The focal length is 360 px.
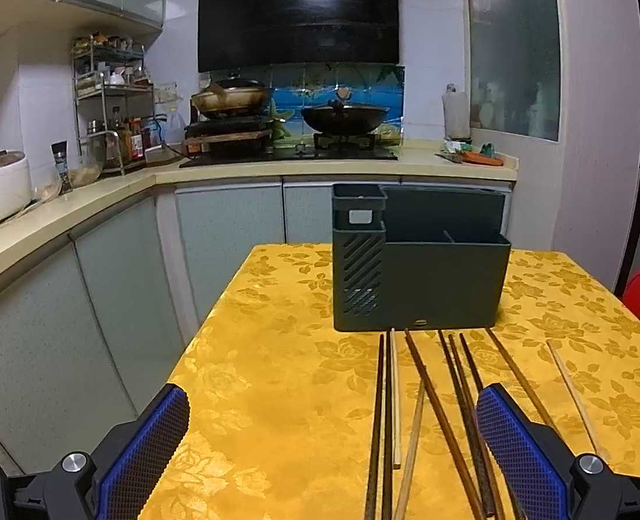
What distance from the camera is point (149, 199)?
1.076 m

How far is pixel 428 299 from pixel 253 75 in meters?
1.439

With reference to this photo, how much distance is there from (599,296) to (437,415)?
0.420 meters

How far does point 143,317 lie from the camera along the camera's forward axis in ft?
3.416

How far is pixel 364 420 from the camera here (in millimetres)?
293

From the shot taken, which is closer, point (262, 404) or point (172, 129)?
point (262, 404)

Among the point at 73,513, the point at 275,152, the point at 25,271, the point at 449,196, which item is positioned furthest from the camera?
the point at 275,152

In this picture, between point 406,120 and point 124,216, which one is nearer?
point 124,216

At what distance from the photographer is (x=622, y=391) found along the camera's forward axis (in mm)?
276

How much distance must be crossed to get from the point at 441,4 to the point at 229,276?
59.58 inches

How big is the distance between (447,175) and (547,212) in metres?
0.330

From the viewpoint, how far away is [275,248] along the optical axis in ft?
2.270

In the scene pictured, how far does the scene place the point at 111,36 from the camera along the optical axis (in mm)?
1080

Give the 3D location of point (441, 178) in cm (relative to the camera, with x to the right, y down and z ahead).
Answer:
(37.7, -25.9, 106.1)

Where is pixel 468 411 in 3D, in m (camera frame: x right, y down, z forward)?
(0.136, 0.137, 0.287)

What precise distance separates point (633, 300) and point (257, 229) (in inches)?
44.28

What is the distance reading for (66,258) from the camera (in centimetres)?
67.4

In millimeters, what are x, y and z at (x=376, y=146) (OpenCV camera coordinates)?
(250, -509, 1532)

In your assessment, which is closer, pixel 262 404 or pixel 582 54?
pixel 262 404

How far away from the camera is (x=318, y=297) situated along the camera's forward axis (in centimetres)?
50.8

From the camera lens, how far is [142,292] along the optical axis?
1040mm

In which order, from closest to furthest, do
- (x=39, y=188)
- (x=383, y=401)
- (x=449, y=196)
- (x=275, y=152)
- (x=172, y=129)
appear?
(x=383, y=401) < (x=449, y=196) < (x=39, y=188) < (x=275, y=152) < (x=172, y=129)

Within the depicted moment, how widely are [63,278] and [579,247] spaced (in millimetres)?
1335
